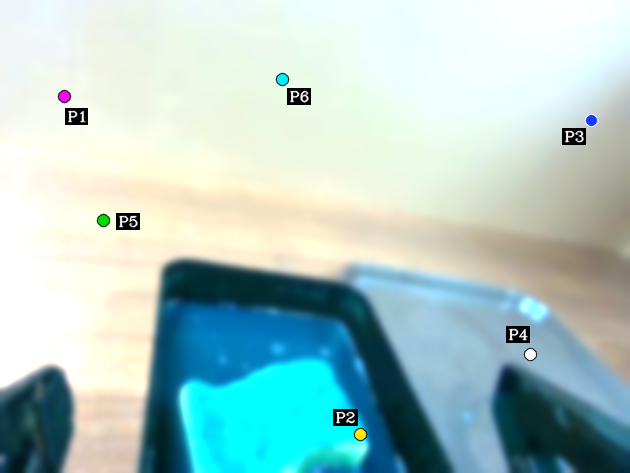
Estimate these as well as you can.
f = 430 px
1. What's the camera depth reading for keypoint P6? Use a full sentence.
The scene depth at keypoint P6 is 564 mm.
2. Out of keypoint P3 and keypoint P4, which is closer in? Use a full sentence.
In the comparison between keypoint P3 and keypoint P4, the closer to the camera is keypoint P4.
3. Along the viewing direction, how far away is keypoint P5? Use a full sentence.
The estimated depth of keypoint P5 from the camera is 431 mm.
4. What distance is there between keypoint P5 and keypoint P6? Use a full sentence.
Going straight from keypoint P5 to keypoint P6 covers 294 mm.
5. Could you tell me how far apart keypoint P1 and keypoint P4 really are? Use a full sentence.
The real-world distance between keypoint P1 and keypoint P4 is approximately 620 mm.
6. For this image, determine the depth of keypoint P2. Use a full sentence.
Keypoint P2 has a depth from the camera of 275 mm.
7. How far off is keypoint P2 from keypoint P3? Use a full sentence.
The 3D distance between keypoint P3 and keypoint P2 comes to 732 mm.
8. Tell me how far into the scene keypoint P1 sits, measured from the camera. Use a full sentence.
Measured from the camera, keypoint P1 is 495 mm away.
